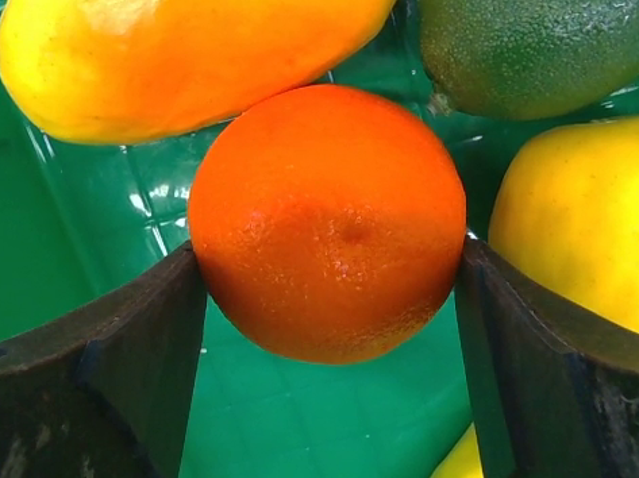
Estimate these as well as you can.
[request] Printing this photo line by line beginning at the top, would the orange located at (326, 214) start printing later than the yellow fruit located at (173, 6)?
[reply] Yes.
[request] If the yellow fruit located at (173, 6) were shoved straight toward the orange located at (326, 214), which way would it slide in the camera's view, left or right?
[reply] Right.
